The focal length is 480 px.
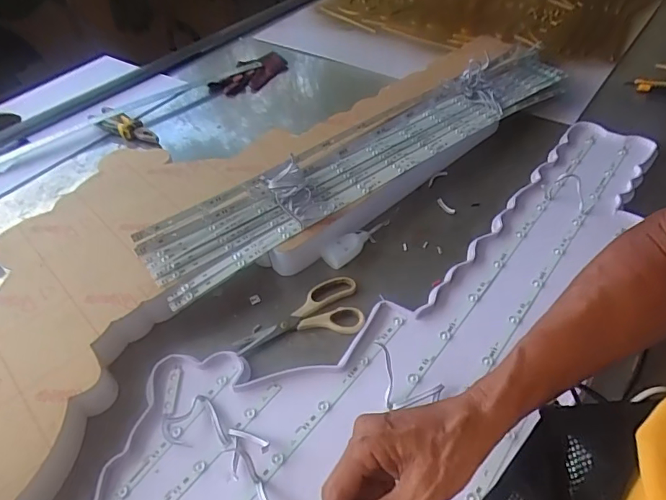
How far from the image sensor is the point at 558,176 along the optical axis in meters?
0.841

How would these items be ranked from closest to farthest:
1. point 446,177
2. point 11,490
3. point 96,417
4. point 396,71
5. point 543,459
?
point 543,459
point 11,490
point 96,417
point 446,177
point 396,71

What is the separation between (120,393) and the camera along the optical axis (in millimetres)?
615

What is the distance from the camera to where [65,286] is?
2.201 feet

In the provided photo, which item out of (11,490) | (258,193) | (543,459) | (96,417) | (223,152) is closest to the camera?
(543,459)

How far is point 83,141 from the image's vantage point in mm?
1033

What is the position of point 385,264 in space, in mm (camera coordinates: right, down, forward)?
(81, 22, 738)

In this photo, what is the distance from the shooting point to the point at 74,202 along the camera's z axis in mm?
799

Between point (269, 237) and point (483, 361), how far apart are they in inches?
13.62

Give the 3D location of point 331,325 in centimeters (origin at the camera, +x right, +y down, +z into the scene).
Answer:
(-0.2, 10.3, 65.8)

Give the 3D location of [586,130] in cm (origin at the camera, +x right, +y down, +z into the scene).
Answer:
(49.9, -23.4, 94.1)

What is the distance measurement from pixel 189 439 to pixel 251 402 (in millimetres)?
80

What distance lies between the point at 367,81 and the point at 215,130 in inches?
16.93

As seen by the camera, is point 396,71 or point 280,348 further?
point 396,71

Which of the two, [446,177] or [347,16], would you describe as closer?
[446,177]

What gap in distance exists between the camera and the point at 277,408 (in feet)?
1.884

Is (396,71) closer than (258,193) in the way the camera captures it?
No

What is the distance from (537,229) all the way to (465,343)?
0.843 feet

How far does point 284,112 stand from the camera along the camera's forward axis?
4.083 feet

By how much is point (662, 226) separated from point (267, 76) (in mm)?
996

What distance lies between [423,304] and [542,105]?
590 millimetres

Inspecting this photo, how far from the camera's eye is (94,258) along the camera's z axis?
708 mm

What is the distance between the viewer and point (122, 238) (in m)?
0.736
